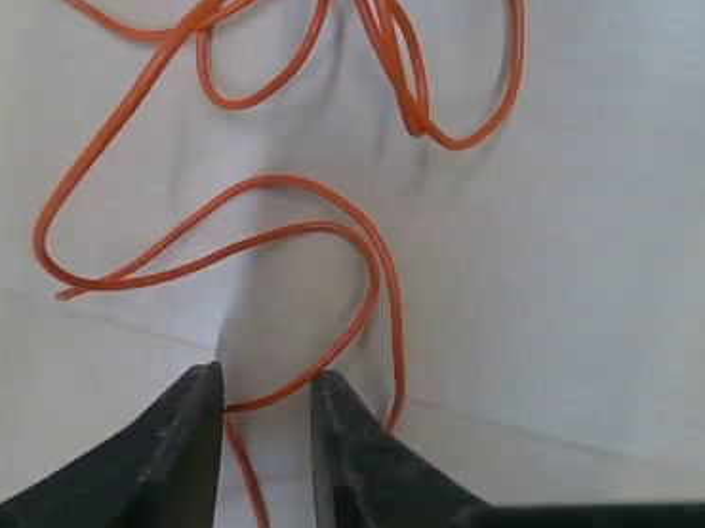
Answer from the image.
**What's the range from the camera to pixel (138, 311) (inches)?**
Pixel (138, 311) appears at a camera distance of 6.1 inches.

**camera to pixel (258, 223) distance pls
Answer in inches.**
The estimated depth of pixel (258, 223) from the camera is 5.9 inches.

**For this image, determine the depth of pixel (641, 313). Answer in inches.**
The estimated depth of pixel (641, 313) from the camera is 5.8 inches.

**Tell me the distance from the viewpoint to pixel (420, 231). Answer in inches.**
The distance from the camera to pixel (420, 231) is 5.8 inches.

**how far apart pixel (176, 103) and pixel (52, 206)
Answer in inches.**
The real-world distance between pixel (176, 103) and pixel (52, 206) is approximately 1.4 inches.

